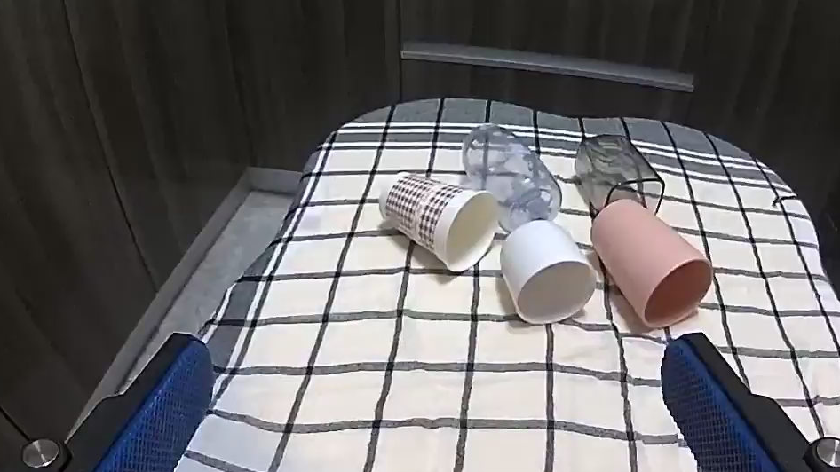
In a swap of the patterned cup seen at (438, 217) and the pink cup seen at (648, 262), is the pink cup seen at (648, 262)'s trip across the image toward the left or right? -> left
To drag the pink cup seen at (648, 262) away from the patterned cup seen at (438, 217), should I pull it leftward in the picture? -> no
